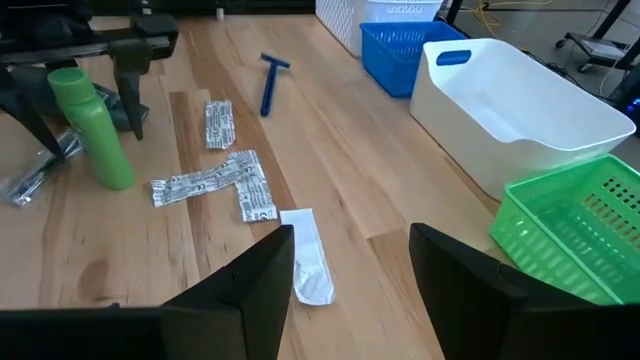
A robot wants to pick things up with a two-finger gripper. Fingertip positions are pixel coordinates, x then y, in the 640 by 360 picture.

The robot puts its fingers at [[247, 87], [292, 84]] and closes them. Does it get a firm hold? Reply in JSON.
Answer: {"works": true}

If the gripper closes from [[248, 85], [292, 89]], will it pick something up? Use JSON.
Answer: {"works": true}

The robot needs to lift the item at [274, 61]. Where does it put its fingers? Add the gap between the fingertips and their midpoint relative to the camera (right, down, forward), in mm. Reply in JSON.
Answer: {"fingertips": [[257, 87], [283, 89]], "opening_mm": 33, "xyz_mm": [-71, -116, 411]}

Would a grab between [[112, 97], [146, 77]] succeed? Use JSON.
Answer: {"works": false, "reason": "misses"}

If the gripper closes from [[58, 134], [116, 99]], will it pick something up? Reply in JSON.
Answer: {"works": true}

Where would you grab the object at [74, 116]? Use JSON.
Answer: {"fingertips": [[47, 125], [123, 107]]}

